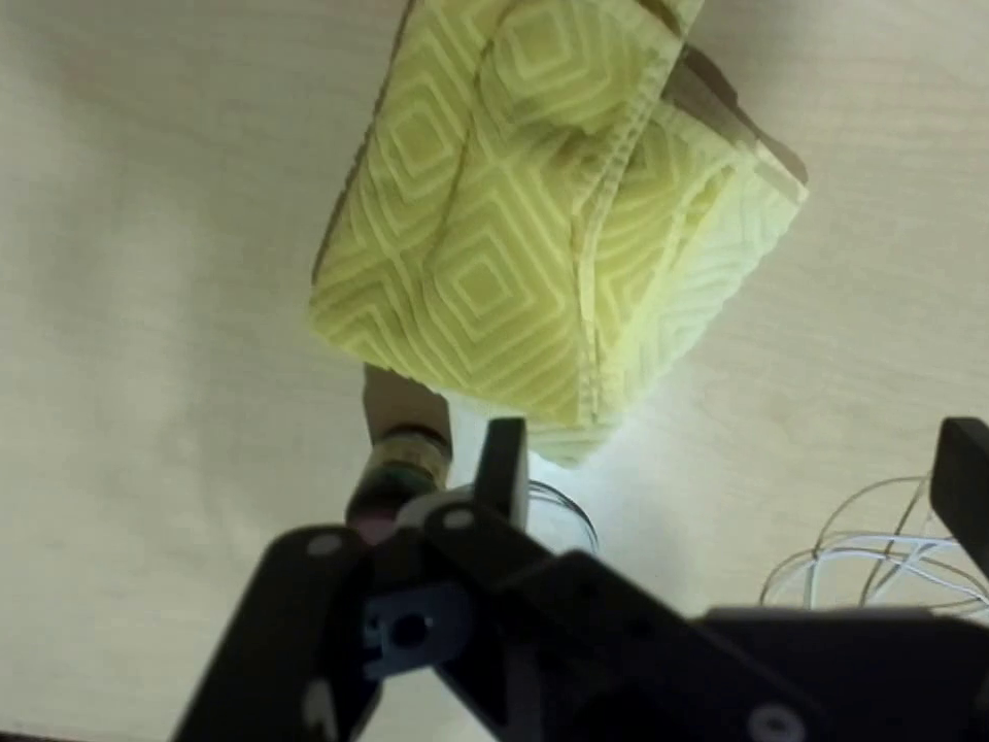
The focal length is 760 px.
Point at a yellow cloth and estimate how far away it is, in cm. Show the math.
Position in the image: (569, 207)
Endpoints: (382, 101), (736, 287)
Size in the image = √((736 − 382)² + (287 − 101)²) = 400 px
Physical size ≈ 19.6 cm
Distance from the camera = focal length × physical size / size in the image = 760 × 19.6 / 400 = 37.2 cm
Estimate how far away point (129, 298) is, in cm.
40.9
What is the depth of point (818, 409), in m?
0.450
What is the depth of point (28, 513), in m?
0.470
